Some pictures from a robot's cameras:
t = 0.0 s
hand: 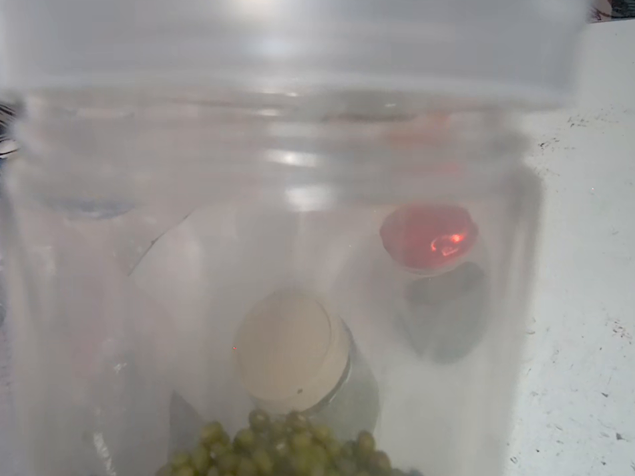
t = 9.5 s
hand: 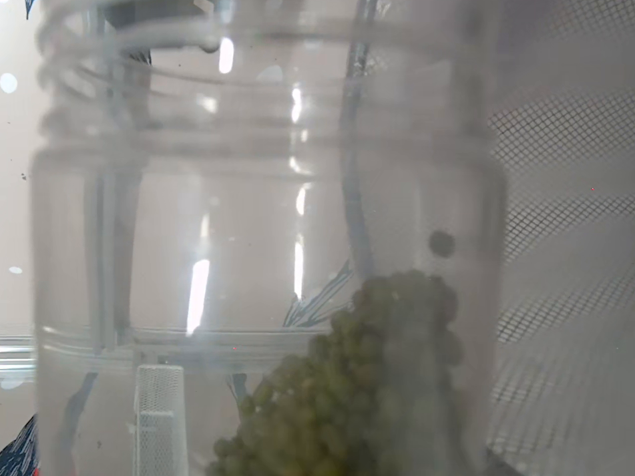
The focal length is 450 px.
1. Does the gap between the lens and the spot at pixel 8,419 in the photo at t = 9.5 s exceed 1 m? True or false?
false
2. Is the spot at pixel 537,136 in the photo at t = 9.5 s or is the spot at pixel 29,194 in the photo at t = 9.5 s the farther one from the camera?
the spot at pixel 29,194 in the photo at t = 9.5 s
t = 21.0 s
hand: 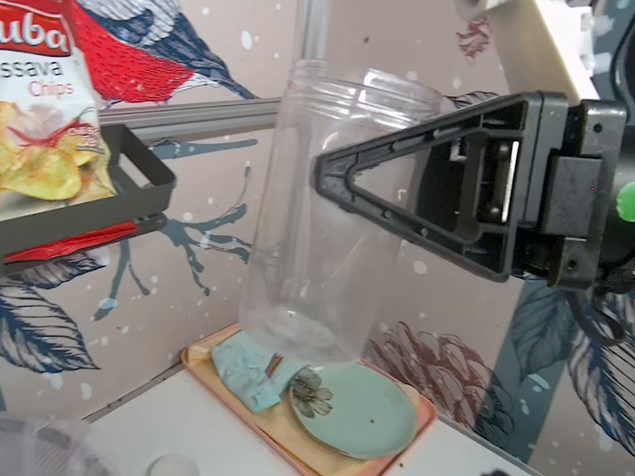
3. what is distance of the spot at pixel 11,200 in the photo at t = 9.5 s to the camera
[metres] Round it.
0.43 m
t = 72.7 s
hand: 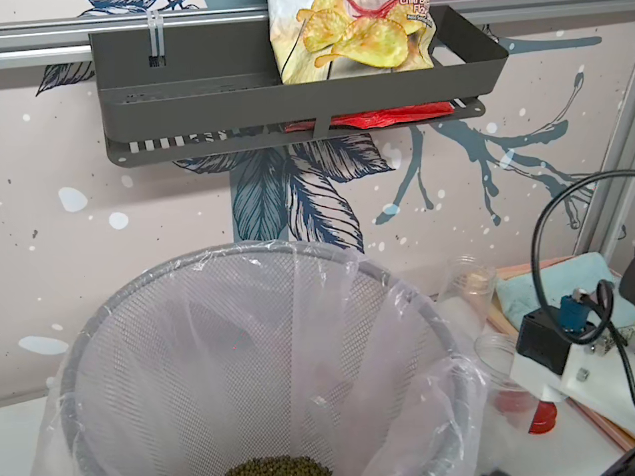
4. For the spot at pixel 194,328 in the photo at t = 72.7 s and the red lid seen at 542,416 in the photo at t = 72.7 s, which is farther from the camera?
the red lid seen at 542,416 in the photo at t = 72.7 s
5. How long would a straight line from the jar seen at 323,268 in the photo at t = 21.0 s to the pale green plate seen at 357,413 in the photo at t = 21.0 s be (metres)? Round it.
0.59 m
